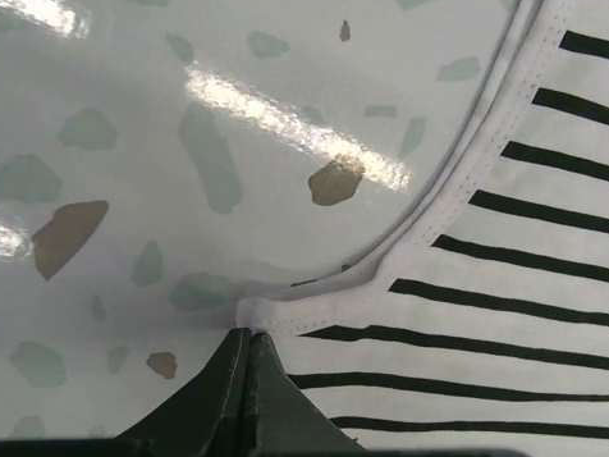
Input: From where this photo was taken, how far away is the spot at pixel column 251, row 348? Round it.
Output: 12cm
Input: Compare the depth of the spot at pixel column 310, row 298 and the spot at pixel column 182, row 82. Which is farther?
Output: the spot at pixel column 310, row 298
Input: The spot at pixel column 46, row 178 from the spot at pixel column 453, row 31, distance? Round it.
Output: 12cm
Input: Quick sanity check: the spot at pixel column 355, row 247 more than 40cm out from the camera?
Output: no
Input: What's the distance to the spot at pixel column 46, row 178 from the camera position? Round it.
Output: 13cm
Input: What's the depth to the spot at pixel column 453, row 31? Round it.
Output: 15cm
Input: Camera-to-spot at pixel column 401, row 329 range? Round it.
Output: 17cm
